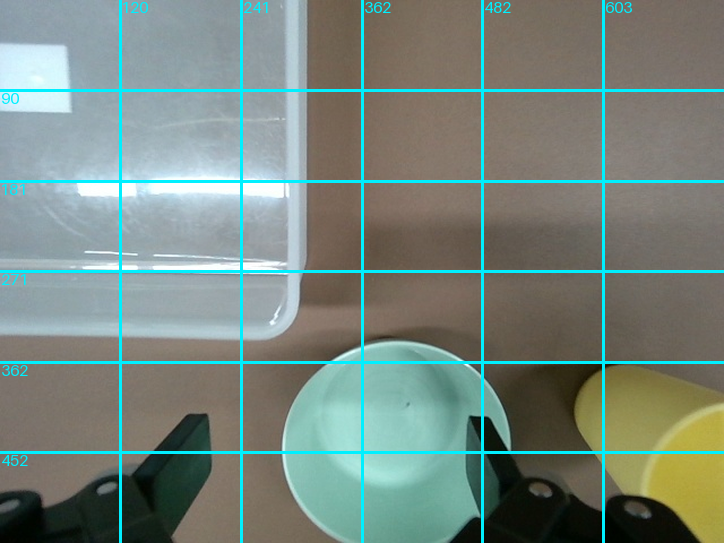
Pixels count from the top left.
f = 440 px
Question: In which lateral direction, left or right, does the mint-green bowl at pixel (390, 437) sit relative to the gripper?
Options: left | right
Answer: right

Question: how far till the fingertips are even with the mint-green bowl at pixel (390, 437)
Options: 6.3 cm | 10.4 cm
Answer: 10.4 cm

